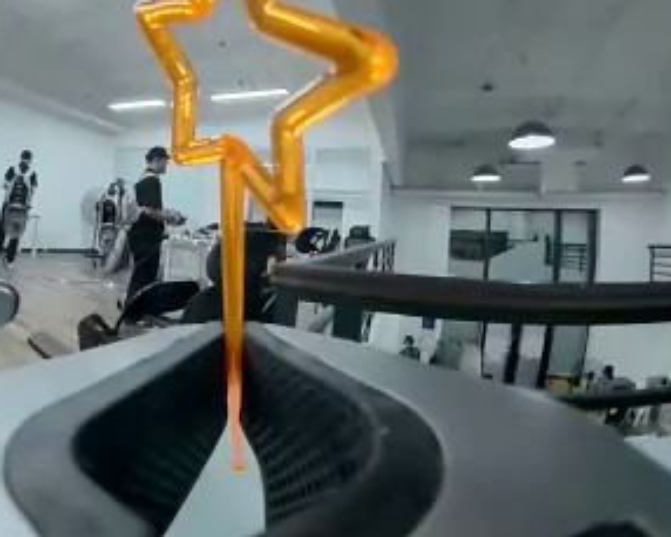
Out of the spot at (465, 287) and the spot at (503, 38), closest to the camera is the spot at (465, 287).
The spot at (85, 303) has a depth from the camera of 308 centimeters.
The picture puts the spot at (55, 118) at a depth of 392 centimeters.
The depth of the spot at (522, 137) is 341 centimeters.
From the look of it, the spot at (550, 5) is 282 centimeters from the camera.
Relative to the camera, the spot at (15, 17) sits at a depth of 243 centimeters.
